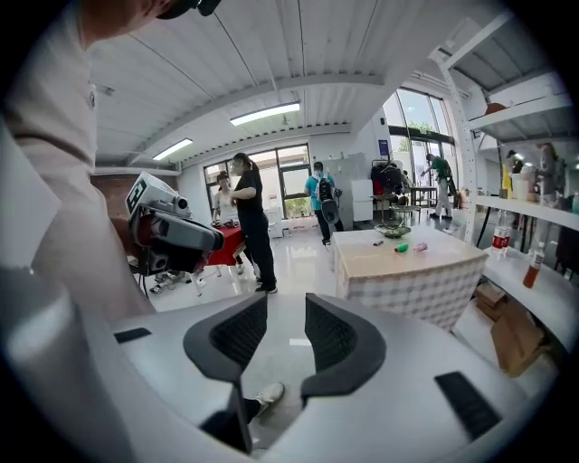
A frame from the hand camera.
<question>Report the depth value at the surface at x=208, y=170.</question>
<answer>4206 millimetres</answer>
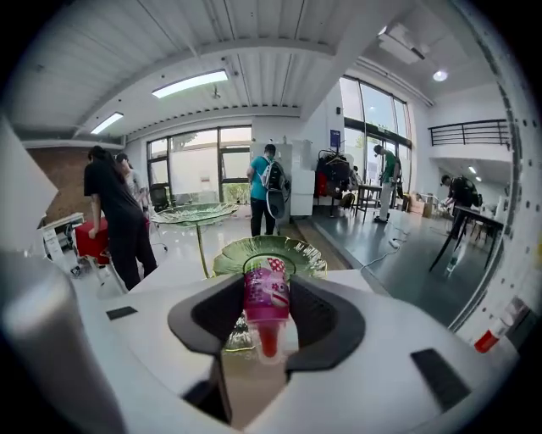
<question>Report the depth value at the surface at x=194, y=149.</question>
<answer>3147 millimetres</answer>
